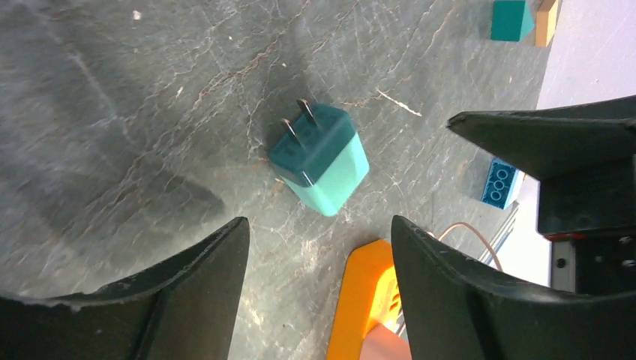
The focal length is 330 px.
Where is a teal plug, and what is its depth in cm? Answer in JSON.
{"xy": [319, 160], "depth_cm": 15.1}
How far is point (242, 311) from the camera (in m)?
0.188
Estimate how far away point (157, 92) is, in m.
0.117
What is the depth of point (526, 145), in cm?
18.0
